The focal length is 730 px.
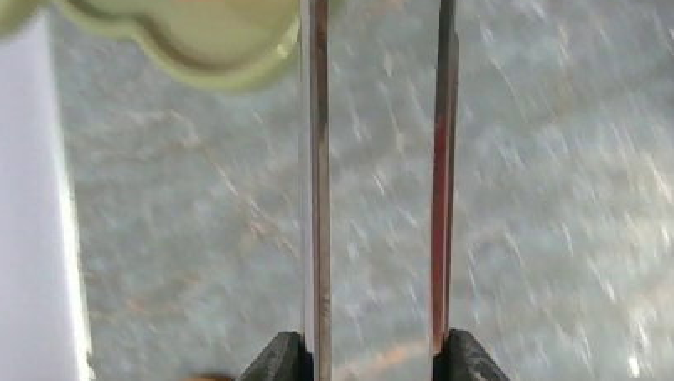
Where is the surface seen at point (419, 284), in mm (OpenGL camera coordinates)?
(40, -46, -345)

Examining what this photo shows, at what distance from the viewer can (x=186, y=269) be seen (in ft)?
1.45

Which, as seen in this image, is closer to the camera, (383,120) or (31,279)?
(383,120)

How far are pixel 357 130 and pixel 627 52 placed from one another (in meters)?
0.13

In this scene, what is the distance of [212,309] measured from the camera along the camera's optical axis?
0.43m

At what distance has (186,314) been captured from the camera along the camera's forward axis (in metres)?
0.44

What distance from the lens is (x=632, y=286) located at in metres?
0.28

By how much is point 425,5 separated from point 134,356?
29.5 centimetres

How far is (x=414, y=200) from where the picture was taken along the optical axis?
0.34 metres

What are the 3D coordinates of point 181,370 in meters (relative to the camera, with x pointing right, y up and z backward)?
(-0.096, -0.112, -0.451)

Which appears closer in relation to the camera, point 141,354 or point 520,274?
point 520,274

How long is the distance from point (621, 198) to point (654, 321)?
0.05m

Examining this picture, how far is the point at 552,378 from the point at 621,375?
0.100ft

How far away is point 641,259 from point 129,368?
1.114 ft

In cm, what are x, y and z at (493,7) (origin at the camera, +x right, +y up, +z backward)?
(6.8, 7.8, -31.5)

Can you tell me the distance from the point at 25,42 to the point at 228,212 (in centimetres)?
25.6

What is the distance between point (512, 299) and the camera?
31.7cm

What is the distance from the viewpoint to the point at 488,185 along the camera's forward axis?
321 mm

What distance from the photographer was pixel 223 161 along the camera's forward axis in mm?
417

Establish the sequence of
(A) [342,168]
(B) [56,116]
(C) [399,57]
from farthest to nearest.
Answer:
(B) [56,116], (A) [342,168], (C) [399,57]

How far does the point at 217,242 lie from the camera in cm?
42.4

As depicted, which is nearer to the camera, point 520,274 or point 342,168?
point 520,274

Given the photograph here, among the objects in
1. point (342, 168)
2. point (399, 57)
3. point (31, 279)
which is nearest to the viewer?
point (399, 57)
